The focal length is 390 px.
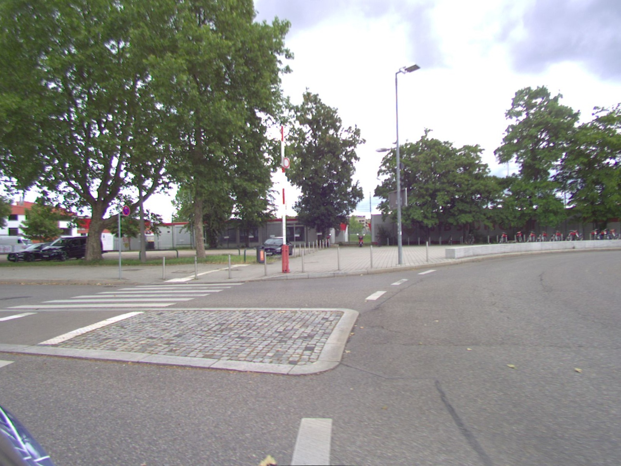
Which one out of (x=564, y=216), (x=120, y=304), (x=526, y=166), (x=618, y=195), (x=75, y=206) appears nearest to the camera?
(x=120, y=304)

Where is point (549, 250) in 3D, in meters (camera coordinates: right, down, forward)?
(15.03, 1.08, 24.02)

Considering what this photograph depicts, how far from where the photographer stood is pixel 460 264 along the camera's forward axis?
17.8 m

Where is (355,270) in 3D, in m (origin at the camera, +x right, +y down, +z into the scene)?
(2.02, 1.60, 17.22)

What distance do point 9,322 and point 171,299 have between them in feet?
13.2

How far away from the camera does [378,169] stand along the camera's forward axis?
4147cm

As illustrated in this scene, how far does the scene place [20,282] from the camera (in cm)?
1682

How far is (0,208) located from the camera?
56.7 m

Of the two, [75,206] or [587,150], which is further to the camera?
[587,150]

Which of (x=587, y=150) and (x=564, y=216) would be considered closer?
(x=587, y=150)

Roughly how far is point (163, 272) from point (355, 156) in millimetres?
27004

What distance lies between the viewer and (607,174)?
121 feet

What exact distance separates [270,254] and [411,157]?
69.9 feet

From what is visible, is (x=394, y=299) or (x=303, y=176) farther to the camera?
(x=303, y=176)

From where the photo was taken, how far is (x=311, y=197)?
41.4m

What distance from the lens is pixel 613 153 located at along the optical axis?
33.4 meters

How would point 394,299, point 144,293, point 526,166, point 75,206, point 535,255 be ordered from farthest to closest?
point 526,166 > point 75,206 > point 535,255 > point 144,293 > point 394,299

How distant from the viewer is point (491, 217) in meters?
36.8

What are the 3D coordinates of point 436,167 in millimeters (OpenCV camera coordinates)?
(12047, -6022, 36699)

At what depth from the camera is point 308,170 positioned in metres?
38.3

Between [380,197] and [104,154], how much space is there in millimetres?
26222

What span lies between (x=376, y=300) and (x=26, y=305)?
375 inches

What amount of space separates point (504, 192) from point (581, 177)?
664 centimetres
